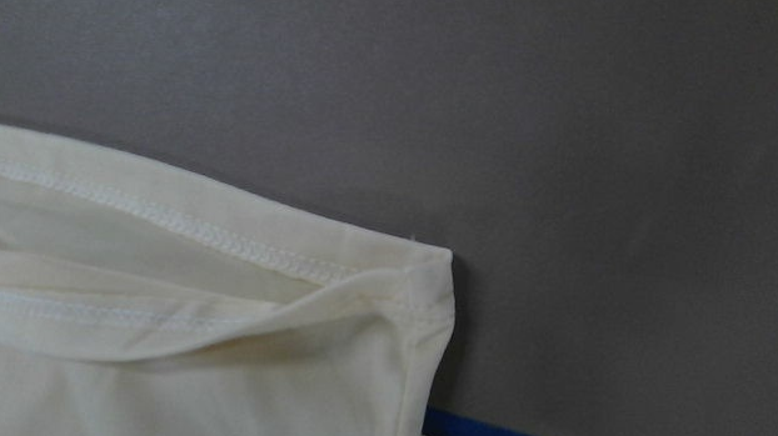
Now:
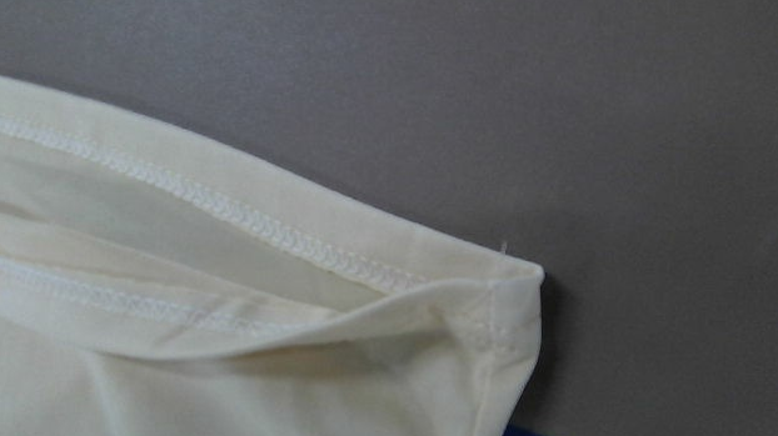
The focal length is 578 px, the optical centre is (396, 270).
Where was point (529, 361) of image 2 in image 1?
[446, 331]
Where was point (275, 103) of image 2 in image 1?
[219, 131]
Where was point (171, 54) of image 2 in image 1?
[125, 95]
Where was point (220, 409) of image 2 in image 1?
[186, 400]
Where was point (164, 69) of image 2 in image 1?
[119, 108]
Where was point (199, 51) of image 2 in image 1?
[150, 91]
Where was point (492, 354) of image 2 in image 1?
[416, 329]
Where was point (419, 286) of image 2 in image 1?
[352, 278]
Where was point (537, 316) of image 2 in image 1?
[450, 295]
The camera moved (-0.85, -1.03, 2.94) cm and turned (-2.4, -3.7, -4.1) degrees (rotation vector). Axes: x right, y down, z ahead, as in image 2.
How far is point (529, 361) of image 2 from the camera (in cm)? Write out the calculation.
Match in image 1: (446, 331)
Lens distortion: small
Corrected for the turn = (446, 331) rotated by (2.4, 3.7, 4.1) degrees = (480, 312)
Shift in x = 480 - 529 = -49 px
Pixels from centre = 480 - 396 = 84 px
Depth = (focal length · move right - pixels from centre · move ahead) / shift = (578 · (-0.85) - 84 · 2.94) / (-49) = (-491.3 - 246.96) / (-49) = -738.26 / (-49) = 15.1 cm
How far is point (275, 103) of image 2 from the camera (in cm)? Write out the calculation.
Match in image 1: (219, 131)
Lens distortion: small
Corrected for the turn = (219, 131) rotated by (2.4, 3.7, 4.1) degrees = (268, 97)
Shift in x = 268 - 275 = -7 px, too small to triangulate
Depth by eye ≈ 17.3 cm
